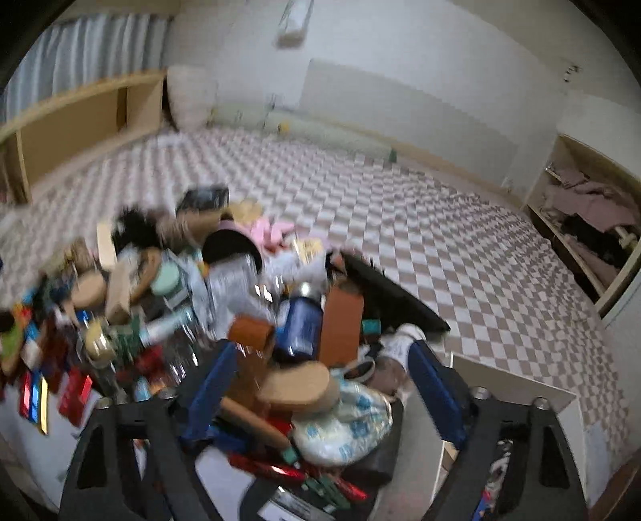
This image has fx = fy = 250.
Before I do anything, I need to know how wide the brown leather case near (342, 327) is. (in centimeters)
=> roughly 4.5 cm
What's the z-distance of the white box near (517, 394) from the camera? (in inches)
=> roughly 8.5 in
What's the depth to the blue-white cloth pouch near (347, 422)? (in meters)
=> roughly 0.211 m
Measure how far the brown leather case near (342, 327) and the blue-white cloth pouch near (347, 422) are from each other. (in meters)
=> roughly 0.108 m
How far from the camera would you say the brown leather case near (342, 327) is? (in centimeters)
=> roughly 27.7 cm
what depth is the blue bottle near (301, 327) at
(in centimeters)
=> roughly 24.7 cm
